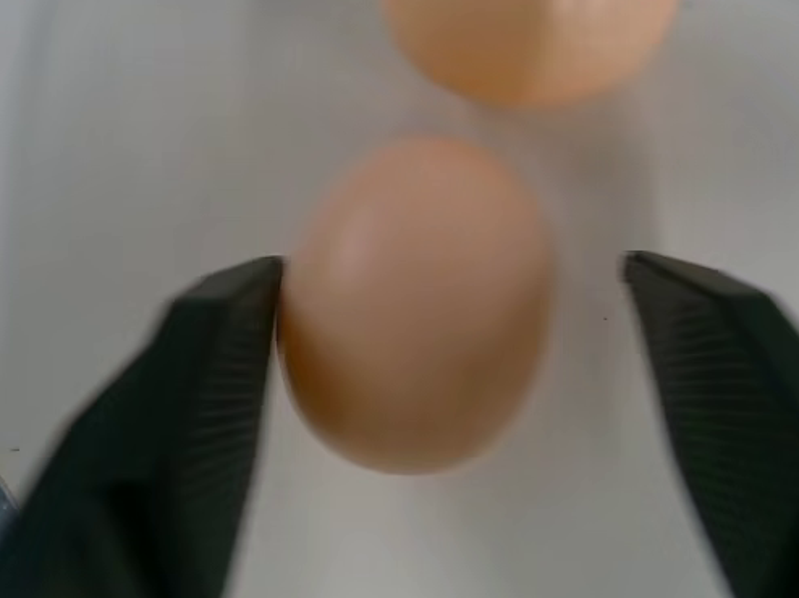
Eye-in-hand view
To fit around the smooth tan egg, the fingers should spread 0.038 meters.
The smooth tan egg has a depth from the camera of 0.081 meters.
